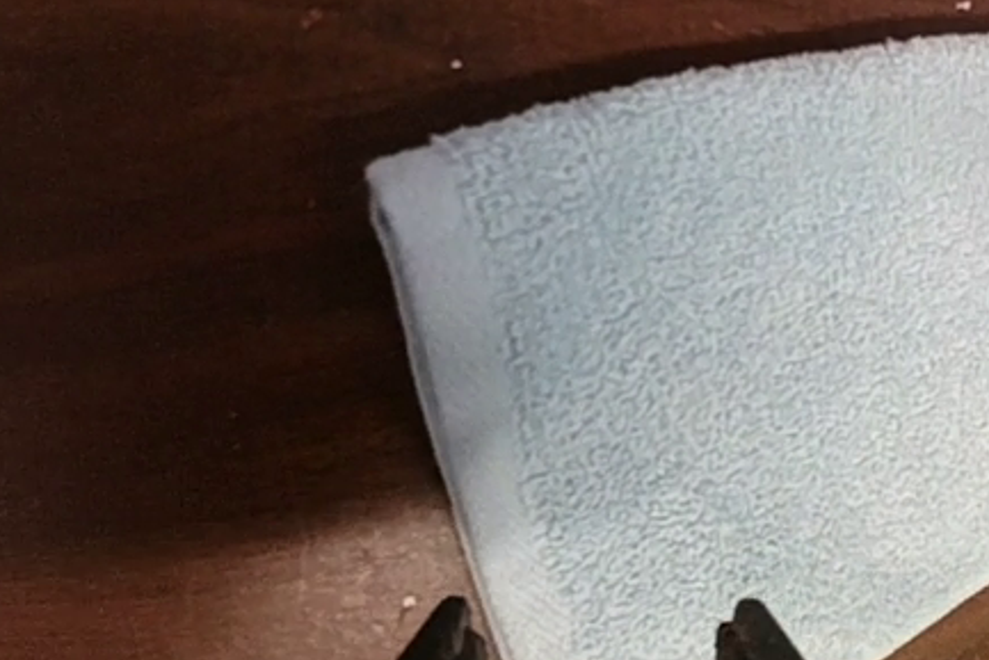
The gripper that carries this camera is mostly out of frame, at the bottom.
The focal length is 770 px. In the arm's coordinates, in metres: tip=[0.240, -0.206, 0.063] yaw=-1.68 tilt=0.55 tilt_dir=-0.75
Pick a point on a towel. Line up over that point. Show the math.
Towel: at (809, 334)
Where the gripper would land: (514, 519)
Offset right in the image ≈ 0.067 m
Offset up in the image ≈ 0.031 m
Image right, in the arm's axes = (cos(yaw), sin(yaw)) = (cos(-1.68), sin(-1.68)) = (-0.109, -0.994)
Image up, in the arm's axes = (-sin(yaw), cos(yaw)) = (0.994, -0.109)
Move = offset right · image right + offset up · image up = 0.067 · (-0.109, -0.994) + 0.031 · (0.994, -0.109) = (0.024, -0.070) m
Goal = tip + move = (0.240, -0.206) + (0.024, -0.070) = (0.264, -0.276) m
Length of the move = √(0.024² + (-0.070)²) = 0.074 m
Lined up before moving (within 0.02 m)? 0.074 ≥ 0.02, so no
